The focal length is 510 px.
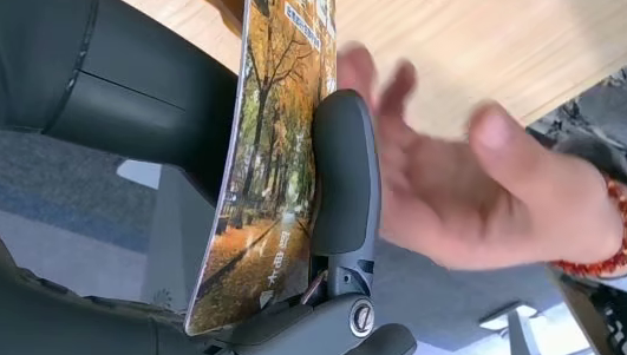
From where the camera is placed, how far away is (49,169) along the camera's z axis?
1.52m

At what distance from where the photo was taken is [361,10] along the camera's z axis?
1.314 feet

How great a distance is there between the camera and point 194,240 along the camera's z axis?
125.4 centimetres

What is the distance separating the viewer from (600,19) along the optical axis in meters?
0.47

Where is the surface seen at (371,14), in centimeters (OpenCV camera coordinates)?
(4.5, -12.6, 40.5)

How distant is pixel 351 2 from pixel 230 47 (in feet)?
0.32

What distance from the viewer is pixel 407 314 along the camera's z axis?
345.8 cm

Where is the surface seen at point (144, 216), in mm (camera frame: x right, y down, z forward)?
(-608, 142, 1817)

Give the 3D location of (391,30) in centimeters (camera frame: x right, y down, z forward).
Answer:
(6.3, -11.8, 42.1)

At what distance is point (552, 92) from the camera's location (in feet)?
1.76

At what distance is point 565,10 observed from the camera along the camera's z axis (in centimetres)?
45.2

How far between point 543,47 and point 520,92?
5.5cm

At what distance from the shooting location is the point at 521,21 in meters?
0.45

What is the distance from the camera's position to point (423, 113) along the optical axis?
51.1cm
